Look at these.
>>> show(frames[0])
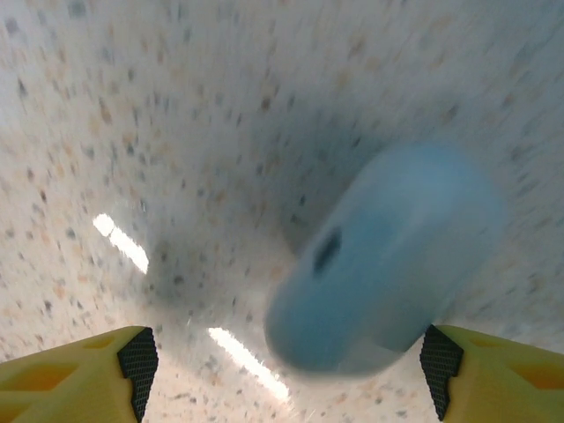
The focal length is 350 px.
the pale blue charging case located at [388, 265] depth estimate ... 3 in
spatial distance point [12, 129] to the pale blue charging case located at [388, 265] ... 4 in
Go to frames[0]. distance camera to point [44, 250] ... 4 in
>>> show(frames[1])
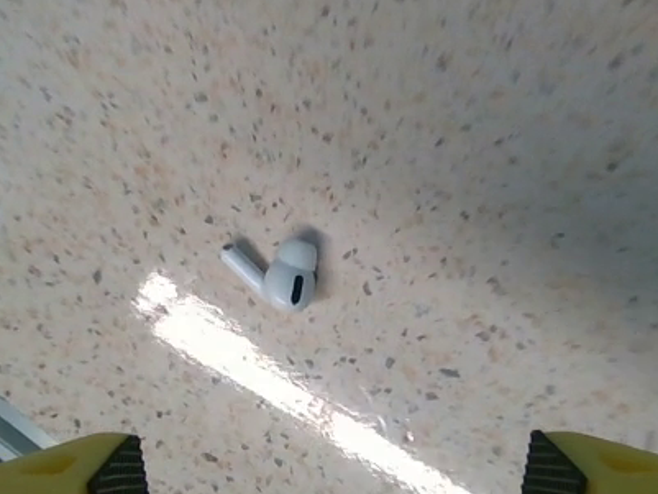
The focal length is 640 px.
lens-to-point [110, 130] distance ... 9 in
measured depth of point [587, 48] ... 7 in
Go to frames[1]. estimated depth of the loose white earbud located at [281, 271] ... 7 in
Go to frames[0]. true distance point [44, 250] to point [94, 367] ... 2 in
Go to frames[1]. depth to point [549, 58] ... 7 in
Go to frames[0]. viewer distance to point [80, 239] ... 4 in
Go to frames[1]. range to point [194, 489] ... 9 in
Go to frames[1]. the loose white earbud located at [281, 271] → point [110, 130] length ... 3 in
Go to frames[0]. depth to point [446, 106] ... 4 in
